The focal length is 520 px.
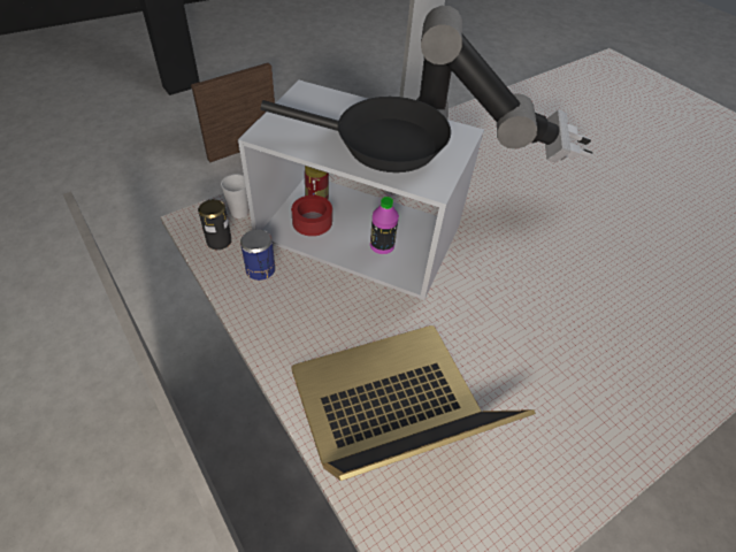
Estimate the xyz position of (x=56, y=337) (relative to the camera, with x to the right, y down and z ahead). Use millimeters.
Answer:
(-1273, 252, 2077)

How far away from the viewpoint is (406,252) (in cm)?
134.2

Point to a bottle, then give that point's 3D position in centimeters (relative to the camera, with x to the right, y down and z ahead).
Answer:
(384, 227), at (3.9, -11.7, 125.9)

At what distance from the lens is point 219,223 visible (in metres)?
1.258

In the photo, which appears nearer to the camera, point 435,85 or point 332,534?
point 435,85

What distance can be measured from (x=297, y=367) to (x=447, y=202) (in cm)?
46.2

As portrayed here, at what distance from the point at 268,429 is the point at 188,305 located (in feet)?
2.249

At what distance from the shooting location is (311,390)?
42.34 inches

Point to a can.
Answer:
[215, 224]

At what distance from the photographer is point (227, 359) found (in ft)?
6.762

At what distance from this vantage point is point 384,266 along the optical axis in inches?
51.48

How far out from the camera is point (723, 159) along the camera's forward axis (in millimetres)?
1686

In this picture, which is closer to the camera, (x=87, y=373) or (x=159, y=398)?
(x=159, y=398)

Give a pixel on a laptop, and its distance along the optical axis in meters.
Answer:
[389,403], 1.068 meters

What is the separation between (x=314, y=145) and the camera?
1130mm

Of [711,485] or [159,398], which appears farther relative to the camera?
[711,485]

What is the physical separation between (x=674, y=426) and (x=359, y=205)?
886mm

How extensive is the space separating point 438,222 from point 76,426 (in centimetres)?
157.1

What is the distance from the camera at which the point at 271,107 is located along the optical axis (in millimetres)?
1098

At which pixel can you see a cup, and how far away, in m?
(236, 198), 1.342 m

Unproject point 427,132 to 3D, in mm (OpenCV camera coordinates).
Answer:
(131, -318, 1173)
